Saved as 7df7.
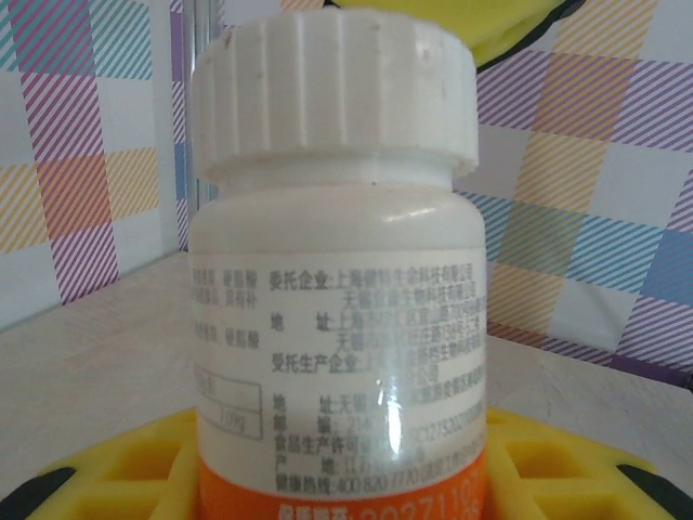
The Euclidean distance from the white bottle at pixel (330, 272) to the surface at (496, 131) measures 0.547 metres.
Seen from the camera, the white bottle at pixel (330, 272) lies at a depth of 0.049 metres.
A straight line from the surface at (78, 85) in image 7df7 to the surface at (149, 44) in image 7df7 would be 0.129 metres long.
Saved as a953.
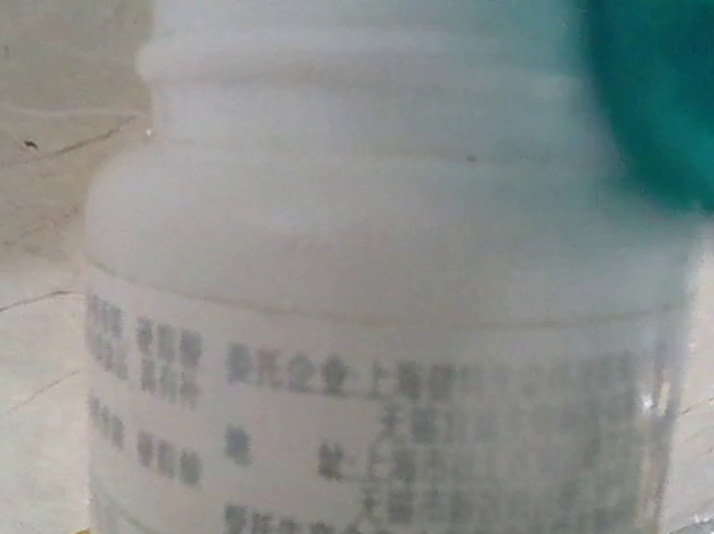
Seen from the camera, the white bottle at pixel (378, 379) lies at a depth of 0.049 metres.
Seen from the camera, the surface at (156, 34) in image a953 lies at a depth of 0.061 metres.
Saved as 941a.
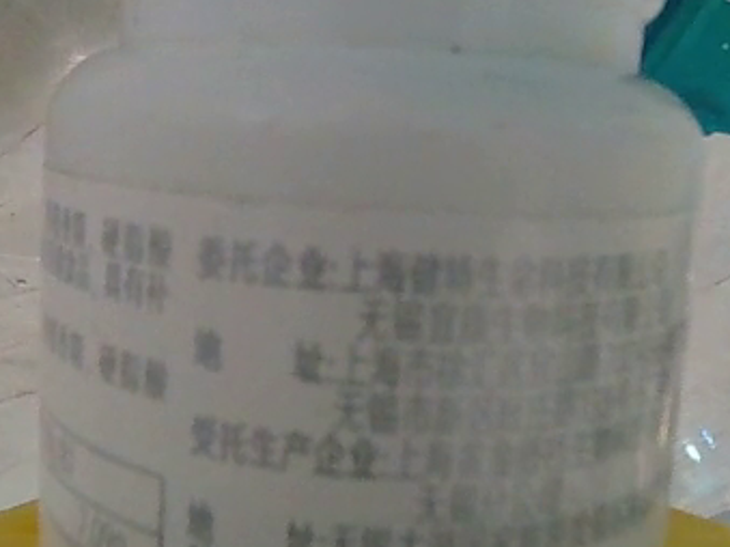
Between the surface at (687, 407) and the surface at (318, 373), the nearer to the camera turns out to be the surface at (318, 373).
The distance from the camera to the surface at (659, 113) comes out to 0.056 metres.
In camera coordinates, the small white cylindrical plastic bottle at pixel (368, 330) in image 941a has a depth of 0.049 metres.
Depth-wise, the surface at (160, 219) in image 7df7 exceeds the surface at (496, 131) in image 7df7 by 0.112 metres.
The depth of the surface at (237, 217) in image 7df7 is 0.053 metres.
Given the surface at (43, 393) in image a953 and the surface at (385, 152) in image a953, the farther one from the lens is the surface at (43, 393) in image a953.
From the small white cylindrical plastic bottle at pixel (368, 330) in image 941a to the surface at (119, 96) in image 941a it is 0.022 metres.
